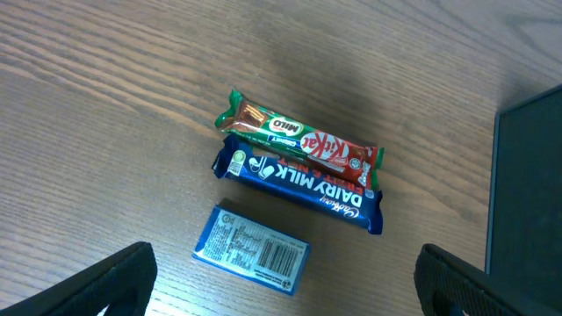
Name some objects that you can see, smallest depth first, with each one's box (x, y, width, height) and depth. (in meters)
1. blue chocolate bar: [213, 134, 170, 100], 0.221 m
2. green red chocolate bar: [215, 90, 169, 100], 0.231 m

